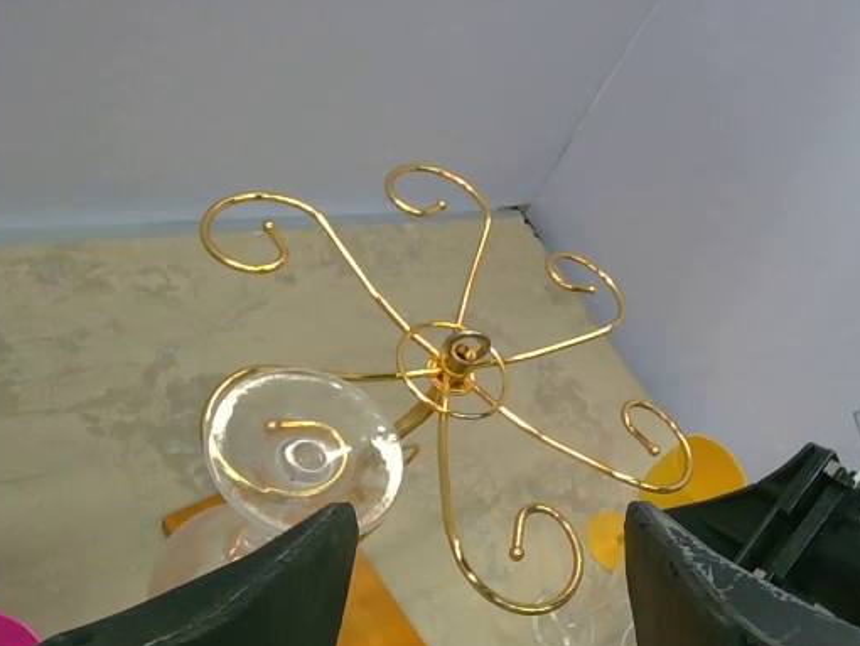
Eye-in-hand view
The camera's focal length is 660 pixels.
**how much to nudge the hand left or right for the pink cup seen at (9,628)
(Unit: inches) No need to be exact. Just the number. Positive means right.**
-9

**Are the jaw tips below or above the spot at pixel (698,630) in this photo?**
Above.

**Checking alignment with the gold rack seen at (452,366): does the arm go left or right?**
left

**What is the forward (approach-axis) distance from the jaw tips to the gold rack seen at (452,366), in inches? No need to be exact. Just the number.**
5

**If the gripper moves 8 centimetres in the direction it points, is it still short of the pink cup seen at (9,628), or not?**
Nope.

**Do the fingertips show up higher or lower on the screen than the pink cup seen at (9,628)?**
Higher.

